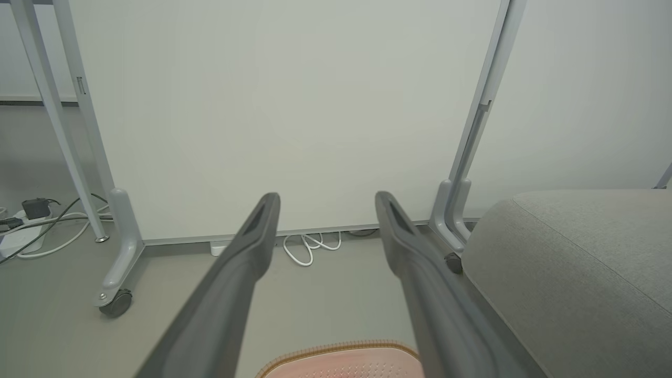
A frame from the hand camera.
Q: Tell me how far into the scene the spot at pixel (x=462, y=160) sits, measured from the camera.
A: ~84.4 cm
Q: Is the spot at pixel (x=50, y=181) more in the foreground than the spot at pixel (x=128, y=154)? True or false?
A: False
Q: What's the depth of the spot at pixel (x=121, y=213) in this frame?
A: ~65.9 cm
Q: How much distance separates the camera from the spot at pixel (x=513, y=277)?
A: ~51.1 cm
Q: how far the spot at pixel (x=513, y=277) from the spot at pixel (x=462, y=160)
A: ~42.9 cm
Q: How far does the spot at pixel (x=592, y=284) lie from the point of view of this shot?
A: ~38.0 cm
